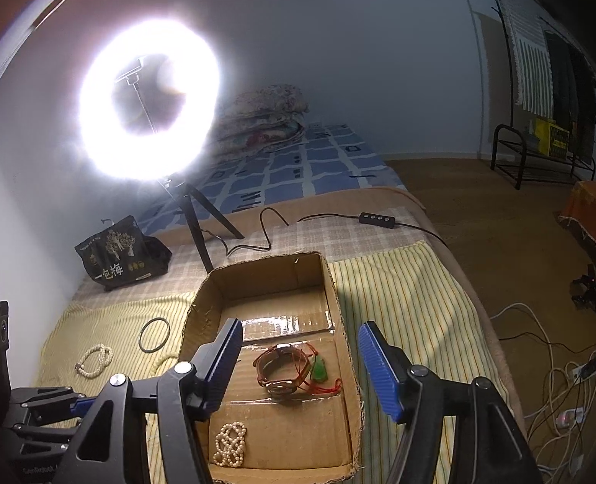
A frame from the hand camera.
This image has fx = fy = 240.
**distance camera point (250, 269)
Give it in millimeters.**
approx. 318 mm

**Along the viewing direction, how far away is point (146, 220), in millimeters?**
approx. 804 mm

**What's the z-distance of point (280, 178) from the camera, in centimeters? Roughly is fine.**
approx. 78 cm

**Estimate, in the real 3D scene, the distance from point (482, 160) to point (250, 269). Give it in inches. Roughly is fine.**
approx. 80 in

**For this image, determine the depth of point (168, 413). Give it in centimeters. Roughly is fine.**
approx. 5 cm

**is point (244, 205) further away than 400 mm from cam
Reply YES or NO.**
YES

